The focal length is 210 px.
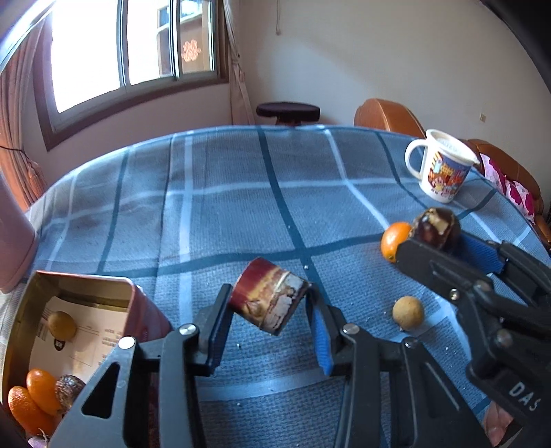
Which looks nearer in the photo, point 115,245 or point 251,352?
point 251,352

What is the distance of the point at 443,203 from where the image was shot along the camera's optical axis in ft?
0.843

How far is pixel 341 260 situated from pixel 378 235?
5.8 cm

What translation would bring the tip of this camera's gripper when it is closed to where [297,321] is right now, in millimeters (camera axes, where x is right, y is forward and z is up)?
(20, 6, -24)

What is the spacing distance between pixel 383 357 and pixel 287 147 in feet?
0.895

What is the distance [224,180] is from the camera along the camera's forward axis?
0.244 m

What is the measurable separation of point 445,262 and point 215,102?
83.60 inches

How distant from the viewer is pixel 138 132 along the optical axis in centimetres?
100.2

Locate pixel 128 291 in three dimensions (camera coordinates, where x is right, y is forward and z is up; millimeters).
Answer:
(-92, 113, -37)

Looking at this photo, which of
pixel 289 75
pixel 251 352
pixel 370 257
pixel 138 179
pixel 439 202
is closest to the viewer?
pixel 251 352

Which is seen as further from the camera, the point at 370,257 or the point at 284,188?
the point at 284,188

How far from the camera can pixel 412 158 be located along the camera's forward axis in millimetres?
285

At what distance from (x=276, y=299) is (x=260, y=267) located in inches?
0.74

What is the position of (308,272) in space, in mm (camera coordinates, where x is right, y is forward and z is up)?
(32, 171, -30)

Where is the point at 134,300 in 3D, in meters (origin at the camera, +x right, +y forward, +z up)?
(-0.075, 0.096, -0.036)

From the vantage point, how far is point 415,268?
0.269ft

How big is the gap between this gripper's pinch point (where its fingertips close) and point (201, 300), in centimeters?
5.5

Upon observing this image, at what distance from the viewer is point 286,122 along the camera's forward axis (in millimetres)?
1716

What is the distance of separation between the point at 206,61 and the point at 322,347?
2.301m

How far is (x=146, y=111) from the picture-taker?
3.273ft

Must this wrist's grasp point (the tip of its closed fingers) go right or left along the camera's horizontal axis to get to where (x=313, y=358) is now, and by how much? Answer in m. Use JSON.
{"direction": "right", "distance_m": 0.028}

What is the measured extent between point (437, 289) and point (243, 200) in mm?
203

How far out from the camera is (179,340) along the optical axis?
2.69 inches

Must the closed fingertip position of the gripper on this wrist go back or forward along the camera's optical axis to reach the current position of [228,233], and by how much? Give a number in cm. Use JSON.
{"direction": "forward", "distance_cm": 6.5}

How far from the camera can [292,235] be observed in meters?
0.200

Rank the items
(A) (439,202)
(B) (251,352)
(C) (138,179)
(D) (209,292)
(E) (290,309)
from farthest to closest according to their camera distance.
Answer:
(A) (439,202), (C) (138,179), (D) (209,292), (B) (251,352), (E) (290,309)

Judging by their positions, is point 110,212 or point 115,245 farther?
point 110,212
